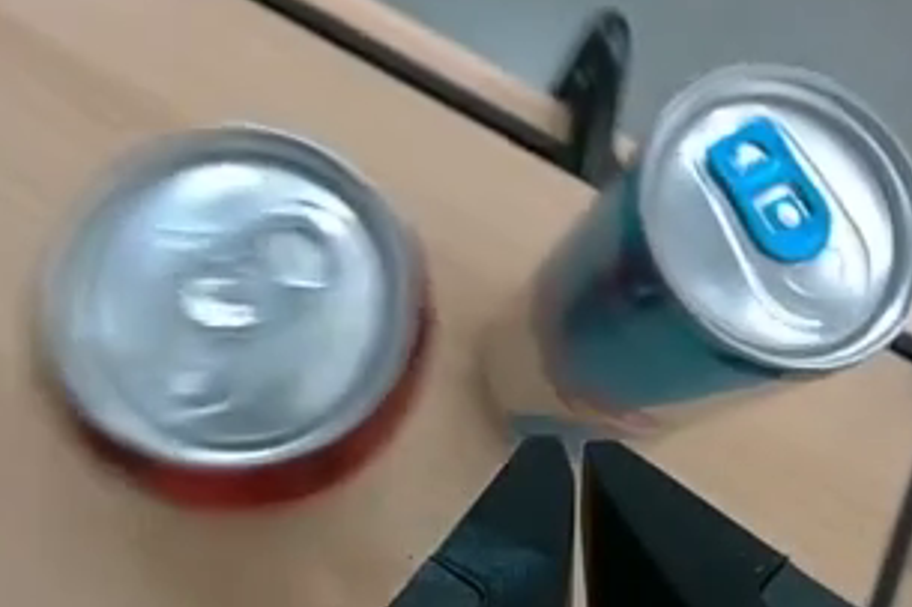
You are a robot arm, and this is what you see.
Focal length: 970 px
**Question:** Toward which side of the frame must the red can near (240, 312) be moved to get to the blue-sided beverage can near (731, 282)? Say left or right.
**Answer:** right

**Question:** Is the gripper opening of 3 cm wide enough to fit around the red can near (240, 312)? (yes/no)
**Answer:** no

